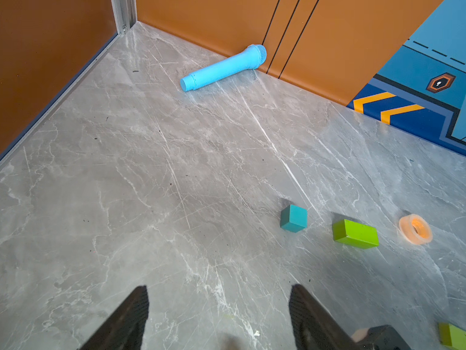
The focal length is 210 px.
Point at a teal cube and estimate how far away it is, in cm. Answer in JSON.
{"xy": [293, 215], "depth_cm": 32.3}
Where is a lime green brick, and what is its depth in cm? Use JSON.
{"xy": [352, 233], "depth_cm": 33.3}
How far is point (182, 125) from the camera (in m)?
0.390
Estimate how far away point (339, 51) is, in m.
0.474
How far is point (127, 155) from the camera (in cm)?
33.9
